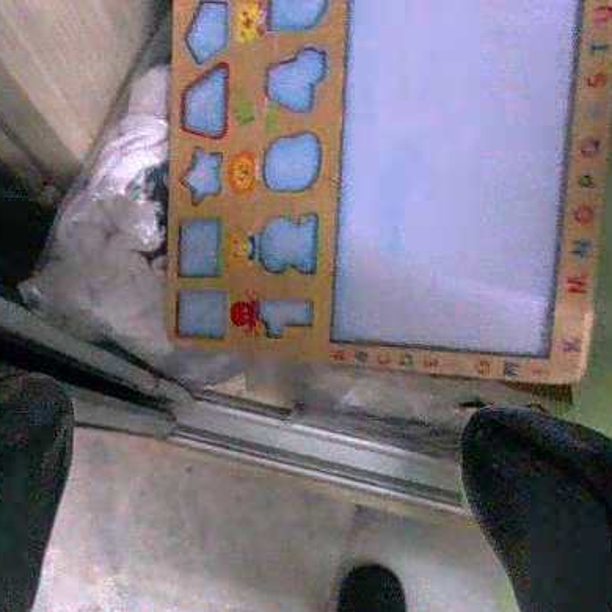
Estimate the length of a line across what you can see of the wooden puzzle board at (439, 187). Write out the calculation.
True size: about 16.7 cm
Opposite edges: (168, 178), (603, 194)
Apparent size = sqrt((603 - 168)^2 + (194 - 178)^2) = 435 px
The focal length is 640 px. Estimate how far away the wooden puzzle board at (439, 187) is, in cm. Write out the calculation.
Depth = focal length * true size / apparent size = 640 * 16.7 / 435 = 24.6 cm
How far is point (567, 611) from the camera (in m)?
0.08
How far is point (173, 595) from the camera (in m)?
0.63
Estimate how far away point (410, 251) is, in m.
0.23
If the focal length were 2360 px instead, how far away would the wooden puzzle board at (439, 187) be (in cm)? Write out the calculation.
Depth = focal length * true size / apparent size = 2360 * 16.7 / 435 = 90.6 cm
